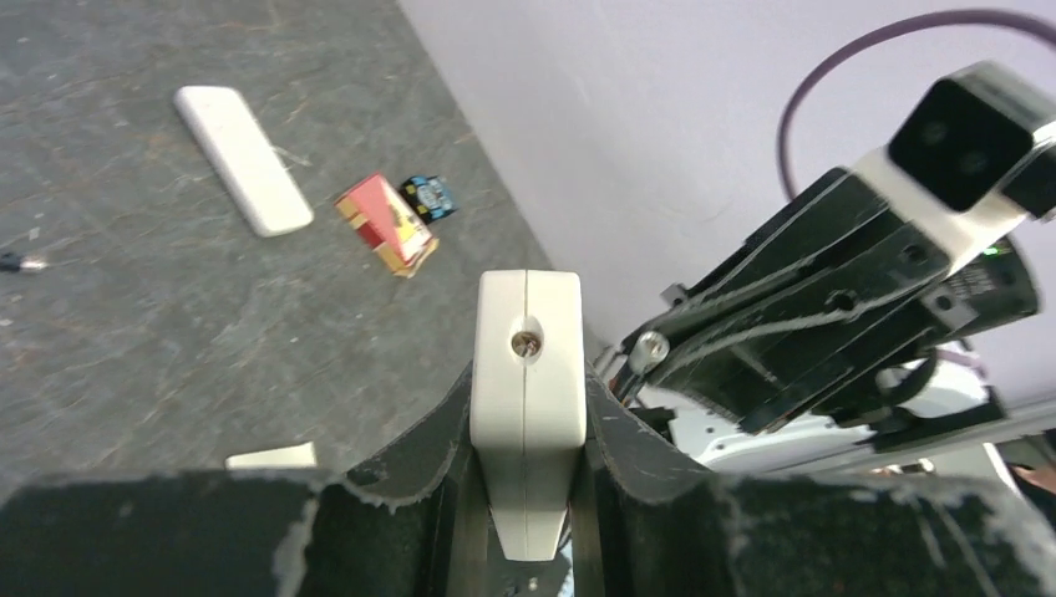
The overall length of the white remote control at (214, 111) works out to 0.135 metres.
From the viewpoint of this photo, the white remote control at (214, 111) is 0.431 metres away.
